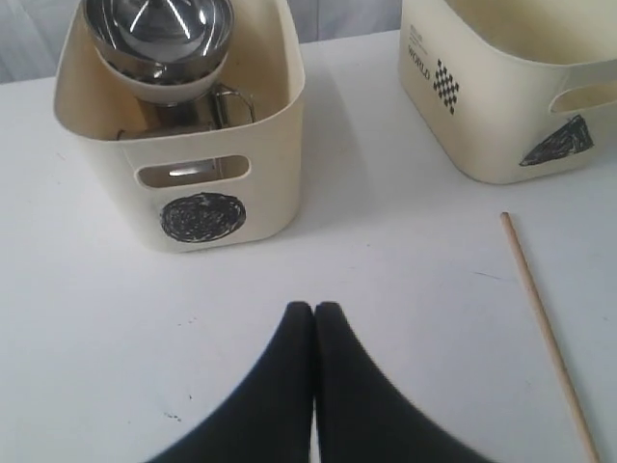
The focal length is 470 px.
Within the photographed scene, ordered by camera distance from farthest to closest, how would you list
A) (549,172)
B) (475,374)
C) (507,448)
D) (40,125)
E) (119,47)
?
(40,125) → (549,172) → (119,47) → (475,374) → (507,448)

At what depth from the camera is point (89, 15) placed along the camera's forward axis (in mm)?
390

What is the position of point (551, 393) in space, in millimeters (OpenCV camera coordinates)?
(173, 129, 338)

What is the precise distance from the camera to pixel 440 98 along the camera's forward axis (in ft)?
1.539

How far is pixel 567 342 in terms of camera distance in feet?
1.190

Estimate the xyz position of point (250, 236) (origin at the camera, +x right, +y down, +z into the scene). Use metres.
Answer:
(-0.051, 0.024, 0.421)

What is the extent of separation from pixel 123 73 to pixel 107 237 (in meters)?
0.149

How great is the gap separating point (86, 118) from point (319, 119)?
255 millimetres

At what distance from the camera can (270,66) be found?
525mm

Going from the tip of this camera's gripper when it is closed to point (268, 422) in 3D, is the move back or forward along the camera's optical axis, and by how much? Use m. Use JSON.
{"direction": "back", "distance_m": 0.051}

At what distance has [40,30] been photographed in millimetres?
621

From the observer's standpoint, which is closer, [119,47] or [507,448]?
[507,448]

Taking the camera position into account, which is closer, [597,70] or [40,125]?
[597,70]

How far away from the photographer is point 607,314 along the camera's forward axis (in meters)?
0.377

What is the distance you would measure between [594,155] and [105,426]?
0.475 m

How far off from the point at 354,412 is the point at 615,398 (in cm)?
35.1

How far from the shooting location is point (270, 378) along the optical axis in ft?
0.266

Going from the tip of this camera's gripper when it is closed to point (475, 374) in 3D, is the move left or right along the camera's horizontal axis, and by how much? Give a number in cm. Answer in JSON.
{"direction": "right", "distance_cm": 12.1}

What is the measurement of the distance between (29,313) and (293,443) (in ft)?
1.311

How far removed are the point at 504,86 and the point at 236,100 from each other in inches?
10.80

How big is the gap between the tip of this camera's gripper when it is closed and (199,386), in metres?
0.259

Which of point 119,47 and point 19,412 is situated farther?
point 119,47

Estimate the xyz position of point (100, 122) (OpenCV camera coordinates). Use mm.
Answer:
(-173, -73, 401)

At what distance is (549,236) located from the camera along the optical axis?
1.405ft

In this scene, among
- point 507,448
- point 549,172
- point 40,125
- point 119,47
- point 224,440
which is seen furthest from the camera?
point 40,125

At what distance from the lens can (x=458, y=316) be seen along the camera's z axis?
1.241ft

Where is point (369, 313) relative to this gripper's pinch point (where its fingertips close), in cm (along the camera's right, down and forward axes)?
(4.9, 5.1, 26.2)
